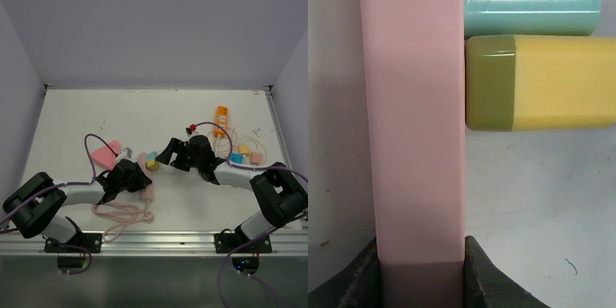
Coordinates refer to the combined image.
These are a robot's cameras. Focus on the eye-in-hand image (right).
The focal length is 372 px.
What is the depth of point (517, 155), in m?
0.193
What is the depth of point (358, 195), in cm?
14.0
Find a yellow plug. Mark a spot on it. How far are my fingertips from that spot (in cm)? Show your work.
Where the fingertips would meet: at (426, 241), depth ≈ 14.8 cm
Yellow plug: at (546, 82), depth ≈ 11.0 cm
Ahead = object depth - fingertip depth = 11.0 - 14.8 = -3.8 cm
Right of the fingertips ≈ 3.7 cm
Down from the fingertips ≈ -5.3 cm
Distance = √(ahead² + right² + down²) = √((-3.8)² + 3.7² + (-5.3)²) = 7.5 cm
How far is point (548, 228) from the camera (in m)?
0.224
